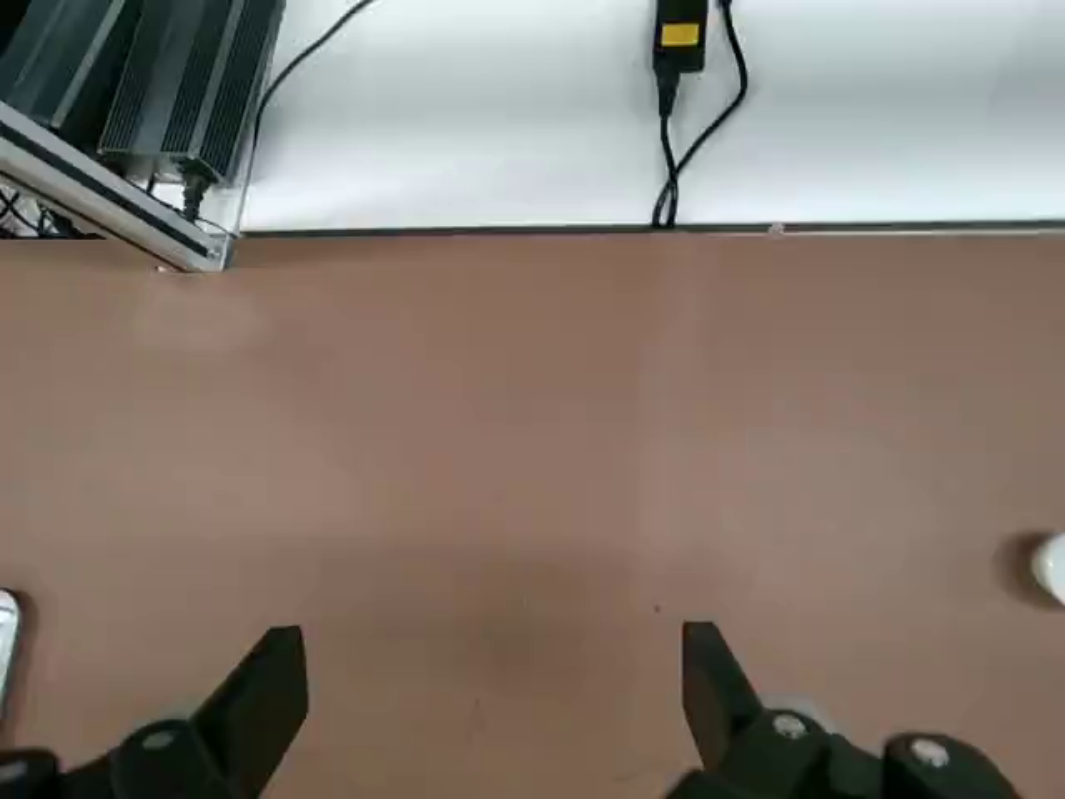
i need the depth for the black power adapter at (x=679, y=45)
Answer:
54.6 centimetres
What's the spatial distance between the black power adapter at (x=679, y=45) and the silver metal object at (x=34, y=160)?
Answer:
51.2 centimetres
